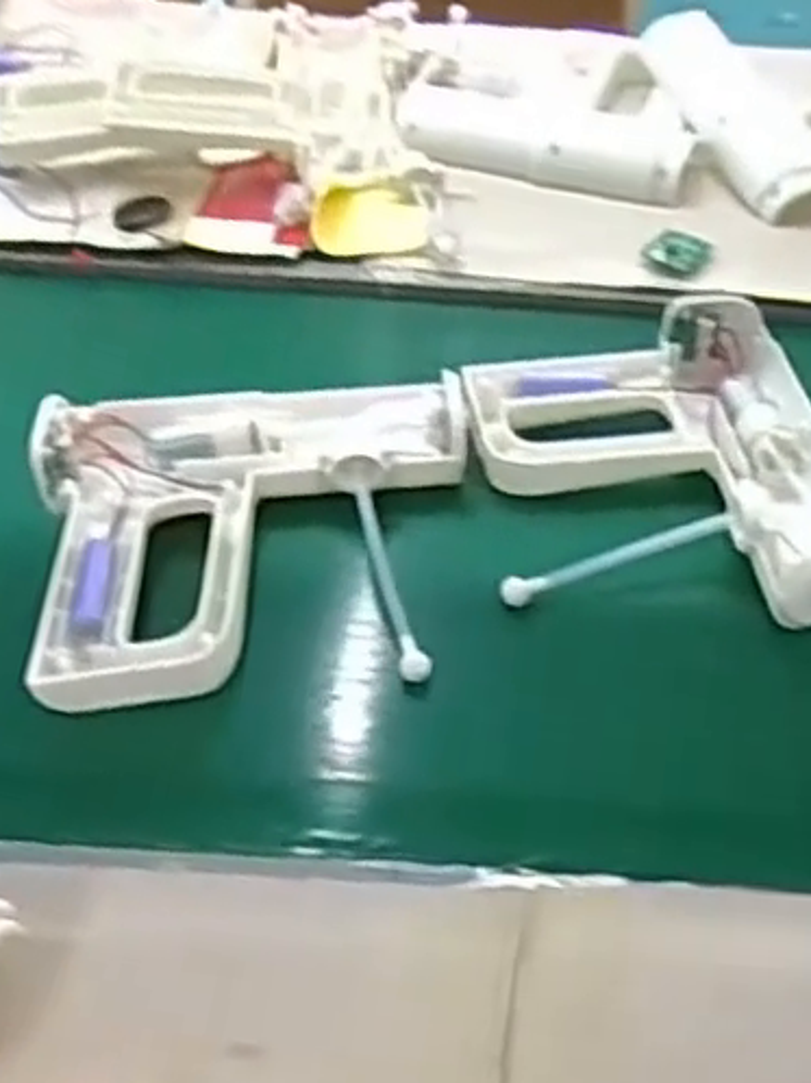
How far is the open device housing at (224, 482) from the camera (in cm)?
63.3
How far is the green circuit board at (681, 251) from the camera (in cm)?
82.3
